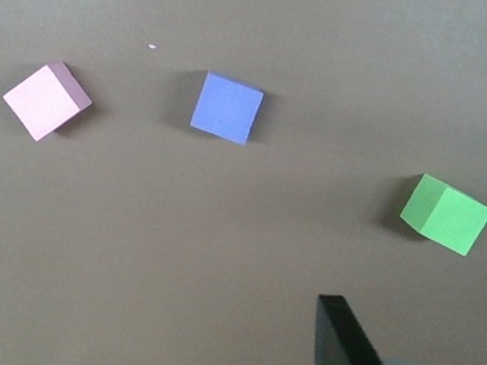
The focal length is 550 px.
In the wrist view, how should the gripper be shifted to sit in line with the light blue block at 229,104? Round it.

5 centimetres right, then 4 centimetres up

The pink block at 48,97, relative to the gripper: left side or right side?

left

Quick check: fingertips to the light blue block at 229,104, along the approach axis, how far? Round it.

approximately 41 centimetres

